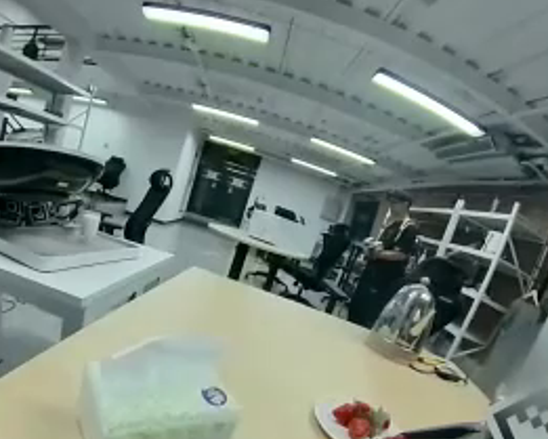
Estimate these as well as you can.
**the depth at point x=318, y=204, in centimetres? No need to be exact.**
~547 cm

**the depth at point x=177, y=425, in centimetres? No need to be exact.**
~20 cm

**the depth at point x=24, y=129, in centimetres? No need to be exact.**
~296 cm

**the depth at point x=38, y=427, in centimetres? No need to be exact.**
~20 cm

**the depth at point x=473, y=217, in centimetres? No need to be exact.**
~350 cm

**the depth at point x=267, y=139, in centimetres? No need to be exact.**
~568 cm

